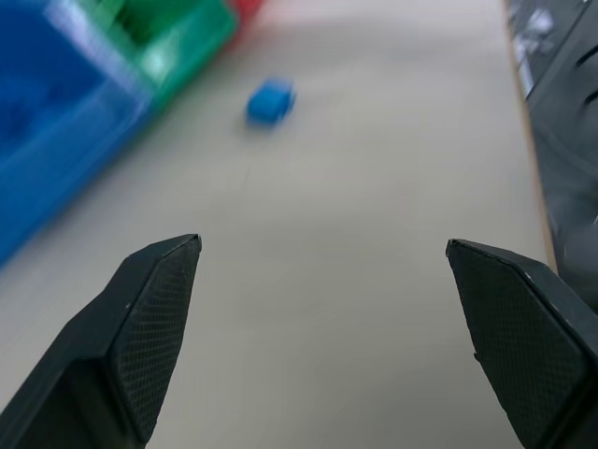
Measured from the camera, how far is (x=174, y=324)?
3.18 inches

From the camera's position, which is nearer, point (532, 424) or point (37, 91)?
point (532, 424)

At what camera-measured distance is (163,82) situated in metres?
0.22

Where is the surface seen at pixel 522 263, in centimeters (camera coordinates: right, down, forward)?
(4.6, 0.8, 7.5)

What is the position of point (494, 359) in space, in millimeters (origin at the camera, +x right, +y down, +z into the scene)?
(42, 29, 79)

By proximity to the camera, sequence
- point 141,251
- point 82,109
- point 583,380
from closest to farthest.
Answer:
1. point 583,380
2. point 141,251
3. point 82,109

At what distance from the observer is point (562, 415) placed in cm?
6.0

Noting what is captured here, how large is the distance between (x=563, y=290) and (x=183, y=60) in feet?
0.81

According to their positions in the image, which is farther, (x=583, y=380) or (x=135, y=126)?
(x=135, y=126)

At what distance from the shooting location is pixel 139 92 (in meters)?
0.21

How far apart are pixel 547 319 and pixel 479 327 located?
0.02m

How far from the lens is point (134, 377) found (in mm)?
62

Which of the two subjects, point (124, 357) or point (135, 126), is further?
point (135, 126)

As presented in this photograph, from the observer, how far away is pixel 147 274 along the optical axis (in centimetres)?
7.0

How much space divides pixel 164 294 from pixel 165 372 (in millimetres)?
16

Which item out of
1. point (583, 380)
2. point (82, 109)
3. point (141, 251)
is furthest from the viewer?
point (82, 109)

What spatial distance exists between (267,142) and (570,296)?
202 mm

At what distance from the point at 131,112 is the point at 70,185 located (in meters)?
0.06

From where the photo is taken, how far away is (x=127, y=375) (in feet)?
0.20

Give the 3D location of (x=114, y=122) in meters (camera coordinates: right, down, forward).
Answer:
(-0.098, -0.055, 0.193)

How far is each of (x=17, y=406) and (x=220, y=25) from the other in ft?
0.94

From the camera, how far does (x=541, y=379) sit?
65 millimetres

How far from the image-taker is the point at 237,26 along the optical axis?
290 millimetres
